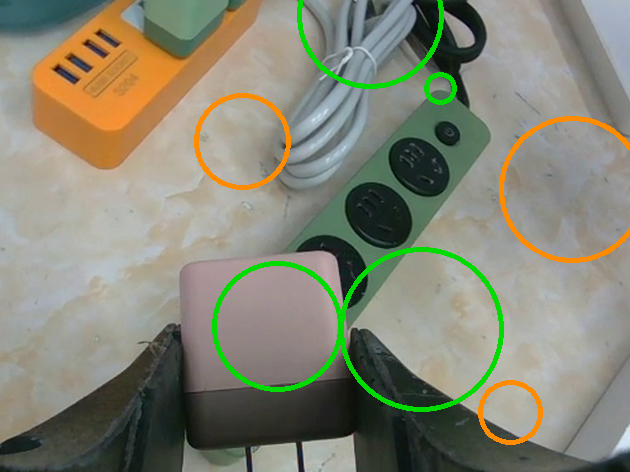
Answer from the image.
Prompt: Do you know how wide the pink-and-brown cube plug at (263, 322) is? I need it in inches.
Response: 1.5 in

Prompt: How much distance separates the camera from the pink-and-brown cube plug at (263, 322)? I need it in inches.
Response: 5.1 in

